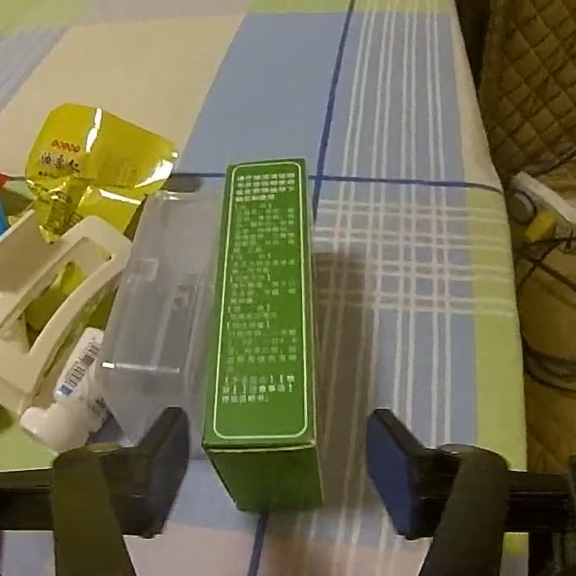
After a vertical flip (top swapped with bottom), which half of the image would the yellow packet at <91, 163> be in, right or left?
Left.
Would you be wrong to say the yellow packet at <91, 163> is in neither the centre nor the left of the picture?
Yes.
